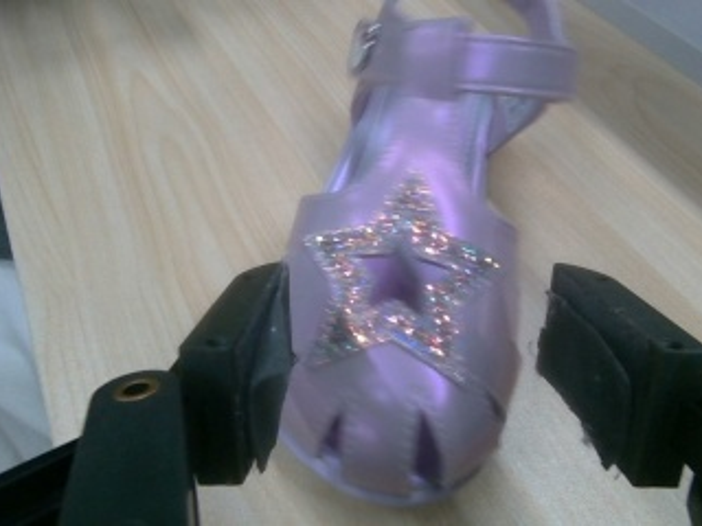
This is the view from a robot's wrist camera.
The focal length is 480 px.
Where in the image can you see the table? Answer 'NOT_FOUND' if you can't see it.
(608, 189)
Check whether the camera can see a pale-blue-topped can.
No.
